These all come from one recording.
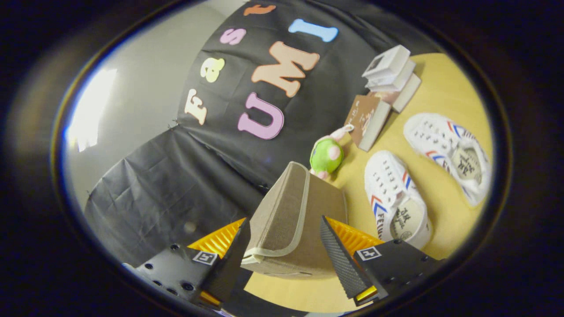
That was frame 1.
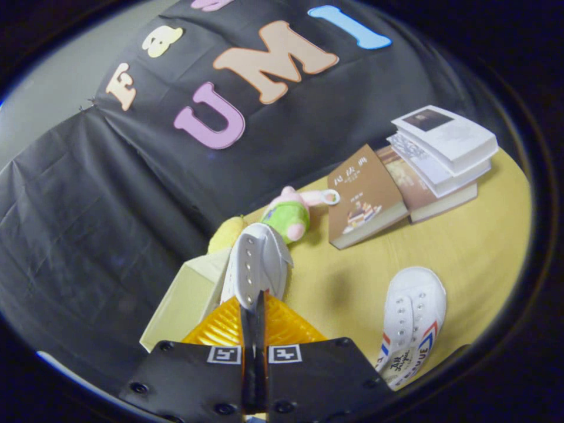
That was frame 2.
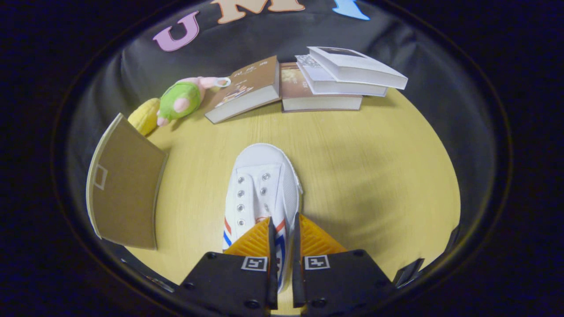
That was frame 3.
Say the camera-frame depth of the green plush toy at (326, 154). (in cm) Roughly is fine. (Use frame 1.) 46
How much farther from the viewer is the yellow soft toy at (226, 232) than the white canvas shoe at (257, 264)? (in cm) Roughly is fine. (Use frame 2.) 45
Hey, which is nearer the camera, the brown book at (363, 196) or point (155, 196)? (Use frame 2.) brown book at (363, 196)
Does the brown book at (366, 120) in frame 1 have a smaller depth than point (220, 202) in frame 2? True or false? true
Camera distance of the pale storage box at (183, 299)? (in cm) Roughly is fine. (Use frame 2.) 36
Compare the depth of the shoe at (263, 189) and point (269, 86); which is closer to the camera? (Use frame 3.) shoe at (263, 189)
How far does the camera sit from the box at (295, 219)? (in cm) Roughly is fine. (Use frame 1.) 20
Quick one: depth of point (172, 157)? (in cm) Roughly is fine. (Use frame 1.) 101
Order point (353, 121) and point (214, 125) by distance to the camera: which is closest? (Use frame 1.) point (353, 121)
